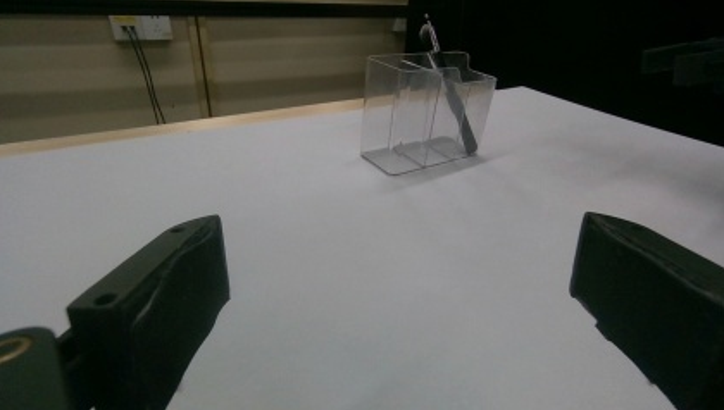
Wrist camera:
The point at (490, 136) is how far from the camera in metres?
0.475 m

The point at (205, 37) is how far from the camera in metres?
1.338 m

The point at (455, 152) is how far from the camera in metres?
0.398 m

